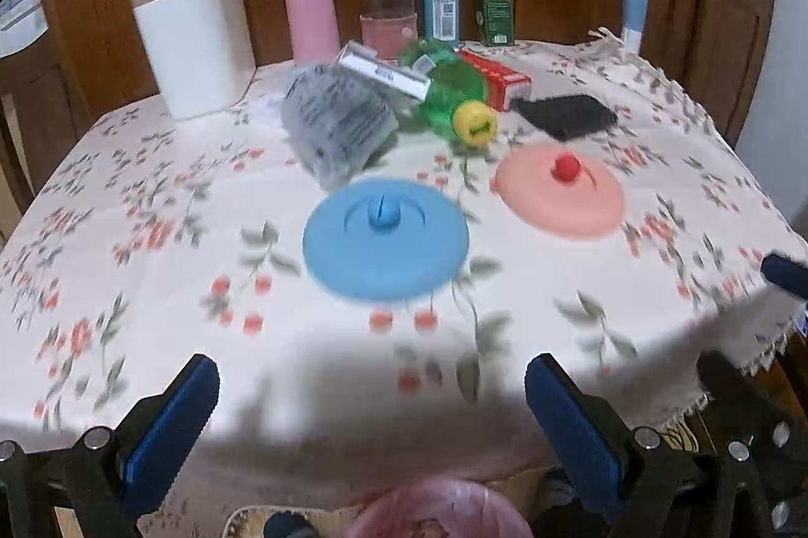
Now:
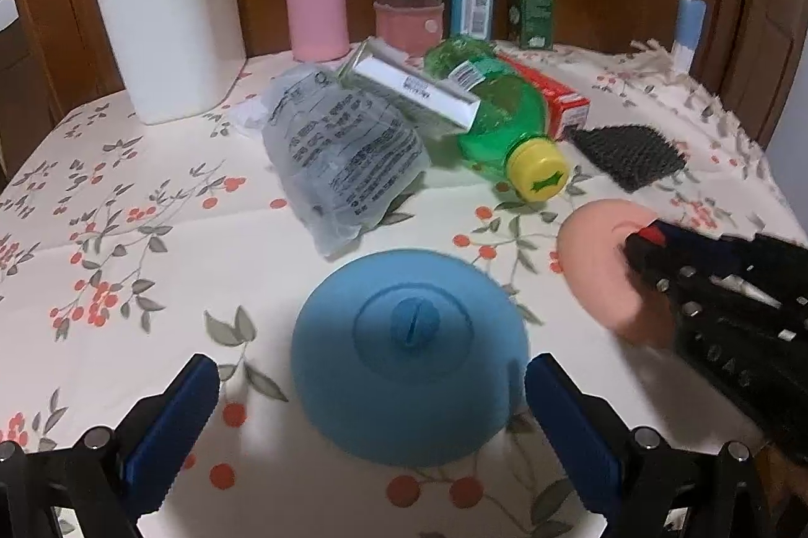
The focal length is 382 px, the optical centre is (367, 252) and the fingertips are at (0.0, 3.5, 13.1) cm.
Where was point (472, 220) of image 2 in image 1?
[431, 163]
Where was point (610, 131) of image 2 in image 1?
[552, 101]
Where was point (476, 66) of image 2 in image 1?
[430, 57]
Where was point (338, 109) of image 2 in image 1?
[331, 89]
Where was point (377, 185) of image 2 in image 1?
[360, 136]
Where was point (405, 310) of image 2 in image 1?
[376, 202]
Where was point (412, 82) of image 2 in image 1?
[381, 70]
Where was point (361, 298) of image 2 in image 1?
[349, 204]
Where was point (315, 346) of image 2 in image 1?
[319, 233]
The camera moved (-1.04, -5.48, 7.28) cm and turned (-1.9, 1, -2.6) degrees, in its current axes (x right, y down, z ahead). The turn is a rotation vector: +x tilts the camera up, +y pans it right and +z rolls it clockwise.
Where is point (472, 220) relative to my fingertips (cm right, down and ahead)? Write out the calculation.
Same point in image 1: (431, 163)
Lens distortion: small
Corrected for the turn = (431, 163) rotated by (1.9, -1, 2.6) degrees = (429, 153)
Shift in y = 153 - 220 = -67 px
Pixels from centre = 153 - 252 = -99 px
Depth = (focal length · move down - pixels from centre · move ahead) / shift = (382 · (-5.48) - (-99) · 7.28) / (-67) = (-2093.36 - (-720.72)) / (-67) = -1372.64 / (-67) = 20.5 cm
Right of the camera ≈ 5.8 cm
Down from the camera ≈ -1.8 cm
From the fingertips = (right, down, depth) - fingertips = (5.8, -1.8, 20.5) - (0.0, 3.5, 13.1) = (5.8, -5.3, 7.4) cm
Between the fingers? no
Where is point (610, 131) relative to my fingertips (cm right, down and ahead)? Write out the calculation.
Same point in image 1: (552, 101)
Lens distortion: too large to triangulate
Depth by eye ≈ 23.9 cm
Right of the camera ≈ 18.7 cm
Down from the camera ≈ -9.3 cm
From the fingertips = (right, down, depth) - fingertips = (18.7, -9.3, 23.9) - (0.0, 3.5, 13.1) = (18.7, -12.8, 10.8) cm
Between the fingers? no
